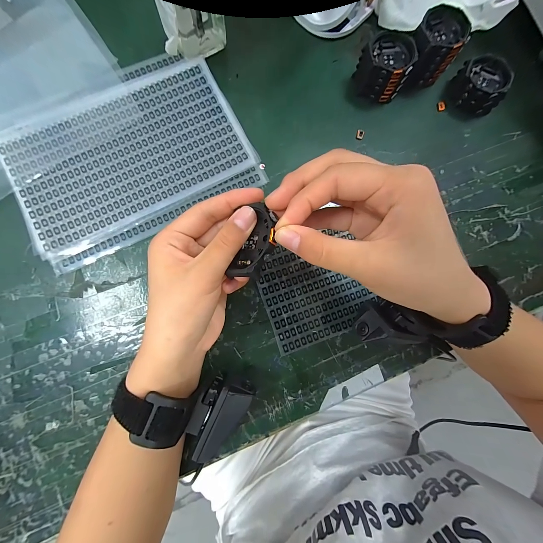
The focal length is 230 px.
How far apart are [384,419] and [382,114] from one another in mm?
459

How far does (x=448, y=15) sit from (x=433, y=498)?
50.3cm

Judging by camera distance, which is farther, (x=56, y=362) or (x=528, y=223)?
(x=528, y=223)

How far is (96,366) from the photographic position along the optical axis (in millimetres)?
221

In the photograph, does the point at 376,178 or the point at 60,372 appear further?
the point at 60,372

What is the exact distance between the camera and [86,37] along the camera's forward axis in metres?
0.251

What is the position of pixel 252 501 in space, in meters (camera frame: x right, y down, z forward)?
(-0.028, 0.345, 0.349)

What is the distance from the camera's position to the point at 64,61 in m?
0.250

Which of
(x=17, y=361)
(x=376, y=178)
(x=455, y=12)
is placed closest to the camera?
(x=376, y=178)

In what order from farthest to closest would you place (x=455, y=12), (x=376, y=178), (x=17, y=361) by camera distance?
(x=455, y=12) → (x=17, y=361) → (x=376, y=178)

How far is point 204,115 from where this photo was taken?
250mm

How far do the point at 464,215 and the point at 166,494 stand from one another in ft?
1.303

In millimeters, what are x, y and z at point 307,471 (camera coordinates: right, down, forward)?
(50, 276, 322)

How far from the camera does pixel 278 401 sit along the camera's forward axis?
230 mm

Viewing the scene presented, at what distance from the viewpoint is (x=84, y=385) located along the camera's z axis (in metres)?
0.218

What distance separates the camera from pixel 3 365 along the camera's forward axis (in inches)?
8.44

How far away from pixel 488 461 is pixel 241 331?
114.3 cm

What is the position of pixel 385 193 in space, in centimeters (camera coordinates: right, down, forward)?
(5.9, -4.1, 12.2)

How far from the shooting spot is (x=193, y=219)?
168 mm

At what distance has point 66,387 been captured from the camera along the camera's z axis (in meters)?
0.216

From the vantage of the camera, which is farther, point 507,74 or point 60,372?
point 507,74

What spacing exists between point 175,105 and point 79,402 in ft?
1.013

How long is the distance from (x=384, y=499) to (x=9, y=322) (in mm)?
427
